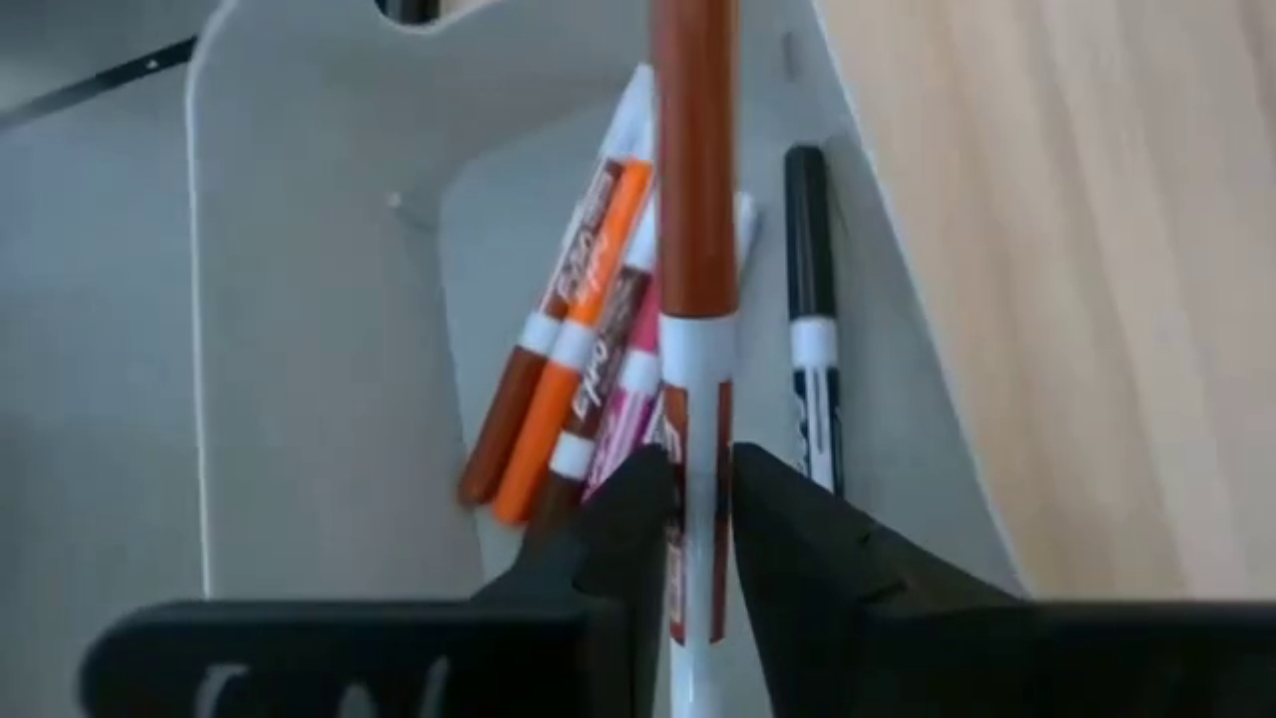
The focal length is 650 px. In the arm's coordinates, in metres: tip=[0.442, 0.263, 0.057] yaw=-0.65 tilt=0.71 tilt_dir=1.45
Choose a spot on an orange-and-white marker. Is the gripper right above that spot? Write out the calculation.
Orange-and-white marker: at (581, 344)
Spot straight below the gripper: (702, 477)
Offset right in the image ≈ -0.049 m
Offset up in the image ≈ 0.041 m
Image right, in the arm's axes = (cos(yaw), sin(yaw)) = (cos(-0.65), sin(-0.65)) = (0.796, -0.605)
Image up, in the arm's axes = (-sin(yaw), cos(yaw)) = (0.605, 0.796)
Move = offset right × image right + offset up × image up = -0.049 × (0.796, -0.605) + 0.041 × (0.605, 0.796) = (-0.014, 0.062) m
Goal = tip + move = (0.442, 0.263) + (-0.014, 0.062) = (0.428, 0.325) m
Length of the move = √((-0.014)² + 0.062²) = 0.064 m
Lined up (within 0.02 m)? 0.064 ≥ 0.02, so no
